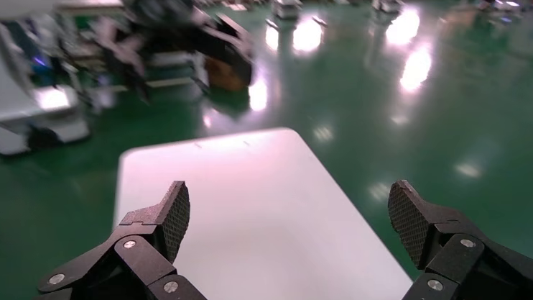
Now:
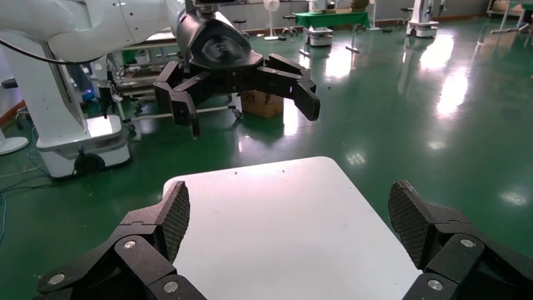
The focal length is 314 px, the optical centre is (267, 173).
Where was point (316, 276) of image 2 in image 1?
[279, 248]
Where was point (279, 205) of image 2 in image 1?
[243, 179]
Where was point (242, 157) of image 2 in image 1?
[206, 131]
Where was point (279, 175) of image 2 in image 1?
[244, 148]
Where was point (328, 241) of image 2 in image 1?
[292, 213]
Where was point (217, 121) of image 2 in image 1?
[181, 94]
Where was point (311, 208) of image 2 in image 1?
[275, 182]
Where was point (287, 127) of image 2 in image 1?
[253, 100]
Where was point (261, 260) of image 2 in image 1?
[225, 233]
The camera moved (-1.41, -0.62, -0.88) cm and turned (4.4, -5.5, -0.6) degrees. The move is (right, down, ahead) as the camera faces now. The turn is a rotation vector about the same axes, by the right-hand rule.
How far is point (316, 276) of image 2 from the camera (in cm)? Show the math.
Match in image 1: (279, 248)
Lens distortion: small
Corrected for the turn = (279, 248) rotated by (-4.4, 5.5, 0.6) degrees = (309, 275)
Disparity in x = 309 − 316 = -7 px, too small to triangulate
Depth ≈ 60.8 cm
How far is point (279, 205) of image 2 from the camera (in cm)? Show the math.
Match in image 1: (243, 179)
Lens distortion: small
Corrected for the turn = (243, 179) rotated by (-4.4, 5.5, 0.6) degrees = (273, 203)
Disparity in x = 273 − 279 = -6 px, too small to triangulate
Depth ≈ 79.8 cm
